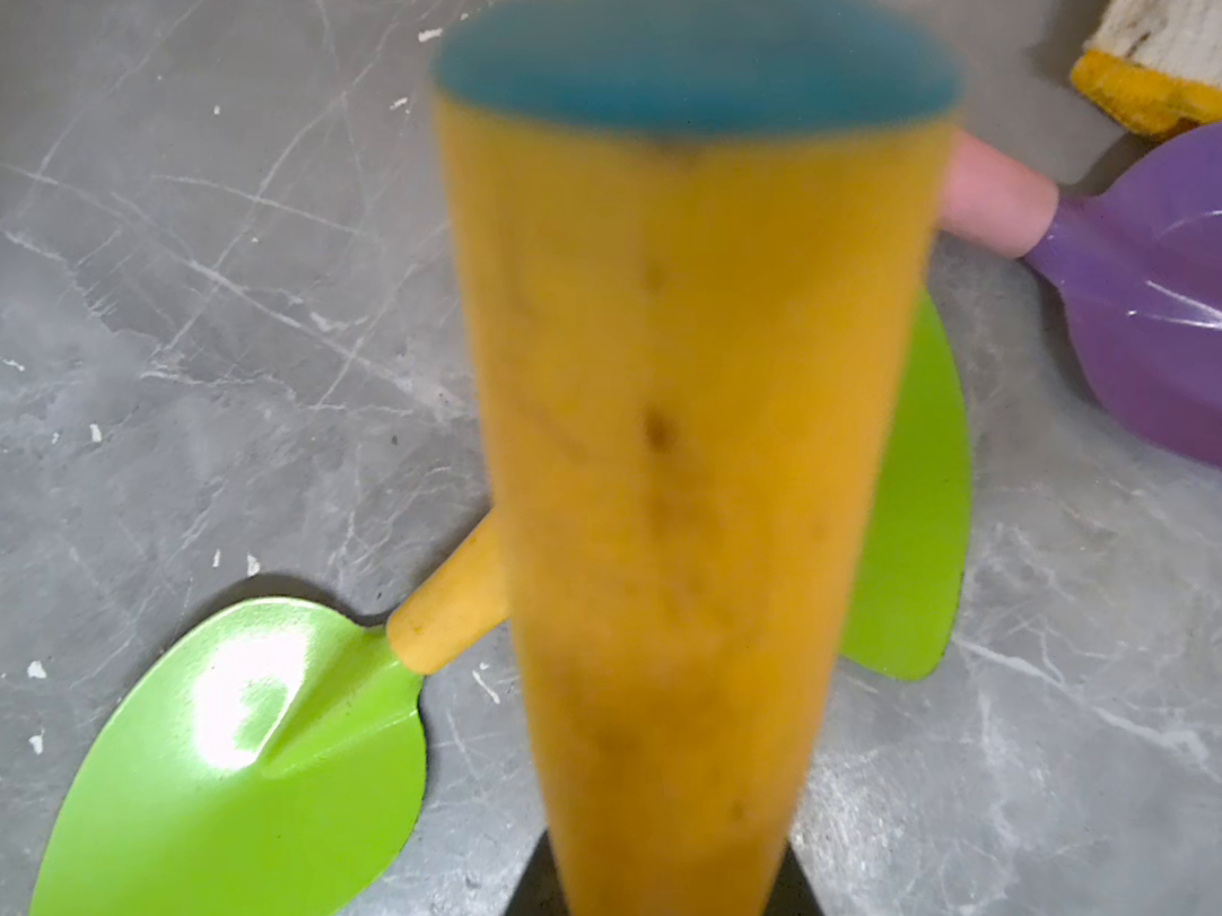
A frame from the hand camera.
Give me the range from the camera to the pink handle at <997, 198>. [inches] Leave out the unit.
6.2

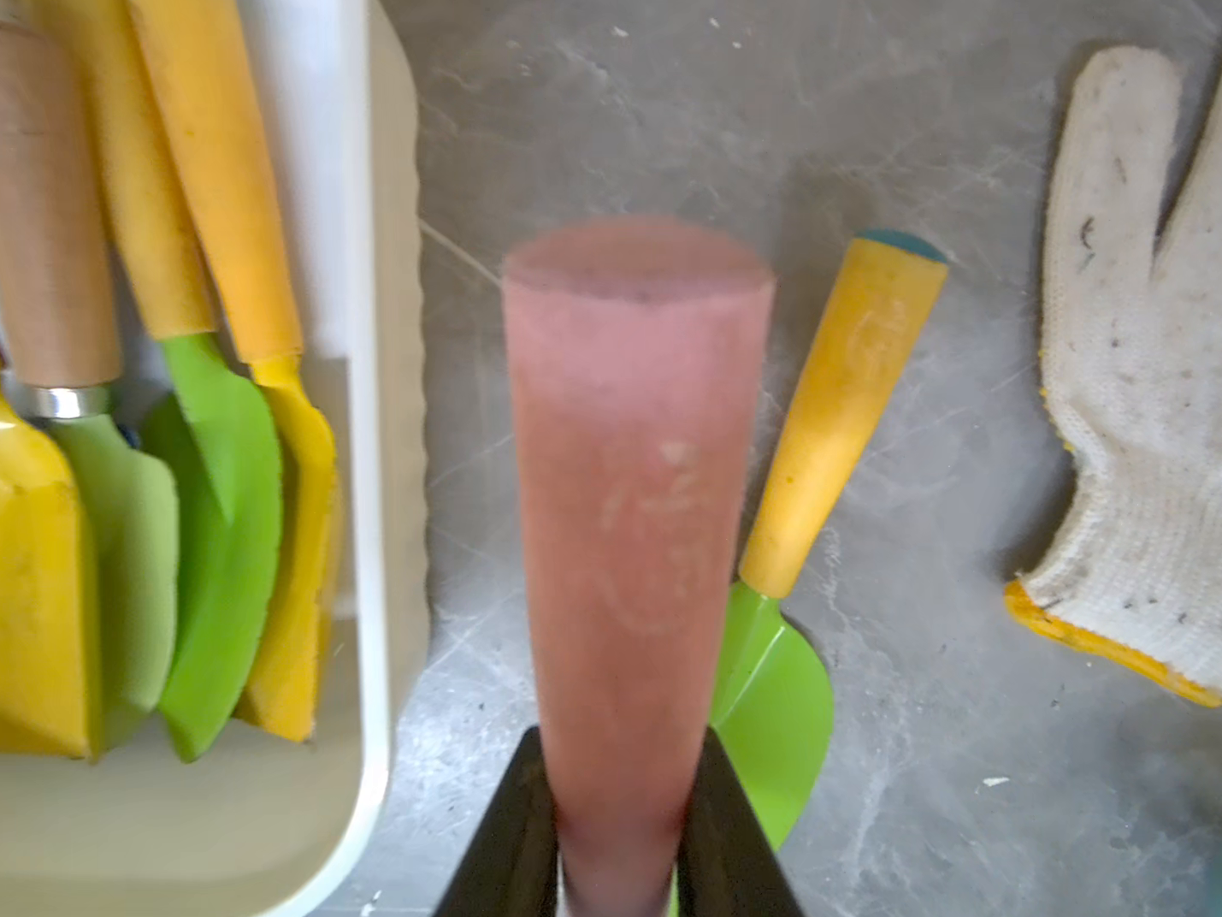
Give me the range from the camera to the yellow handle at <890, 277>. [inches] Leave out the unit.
5.7

